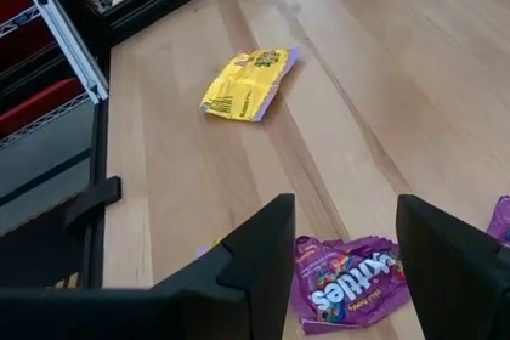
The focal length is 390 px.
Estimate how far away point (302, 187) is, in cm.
27.8
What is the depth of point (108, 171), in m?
0.37
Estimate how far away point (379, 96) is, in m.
0.30
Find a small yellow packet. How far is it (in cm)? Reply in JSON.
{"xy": [243, 89], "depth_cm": 34.8}
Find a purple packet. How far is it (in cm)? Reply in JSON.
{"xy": [349, 288], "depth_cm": 21.3}
